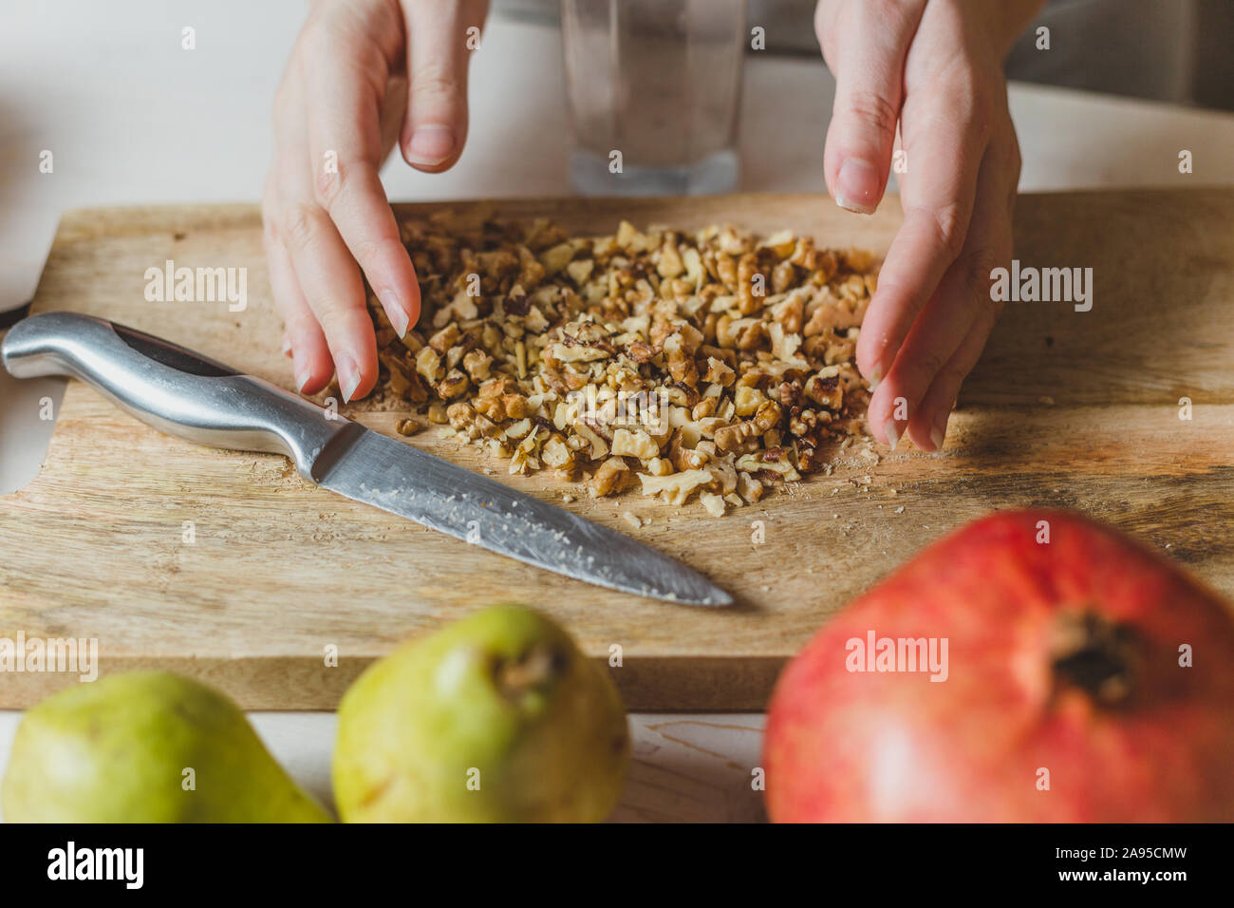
<question>What would the pile of chopped walnut measure tip to tip in inches?</question>
<answer>6.9</answer>
<question>Tell me which of the green pear located at (481, 729) and the pile of chopped walnut is more distant from the lens.</question>
<answer>pile of chopped walnut</answer>
<question>What's the straight distance from the green pear located at (481, 729) over to the pile of chopped walnut located at (636, 351) in inches?</question>
<answer>7.8</answer>
